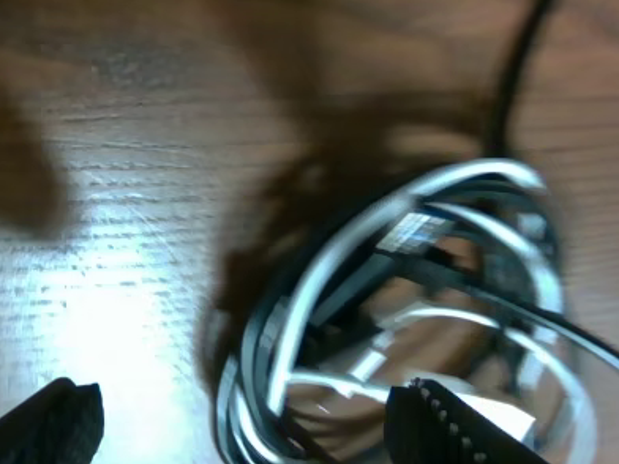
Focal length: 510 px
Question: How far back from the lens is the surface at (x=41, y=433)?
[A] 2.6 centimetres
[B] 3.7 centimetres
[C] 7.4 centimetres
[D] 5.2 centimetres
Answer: C

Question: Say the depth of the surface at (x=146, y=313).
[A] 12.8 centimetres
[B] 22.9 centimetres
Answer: A

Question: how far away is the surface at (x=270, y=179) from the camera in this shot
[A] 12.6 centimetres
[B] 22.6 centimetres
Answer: A

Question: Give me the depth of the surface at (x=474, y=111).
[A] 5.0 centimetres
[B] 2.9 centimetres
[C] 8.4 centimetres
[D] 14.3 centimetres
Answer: D

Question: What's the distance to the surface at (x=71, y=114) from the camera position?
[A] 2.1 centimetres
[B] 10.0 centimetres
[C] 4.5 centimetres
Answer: B

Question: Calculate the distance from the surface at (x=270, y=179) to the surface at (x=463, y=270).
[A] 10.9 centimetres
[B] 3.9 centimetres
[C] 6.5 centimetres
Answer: C

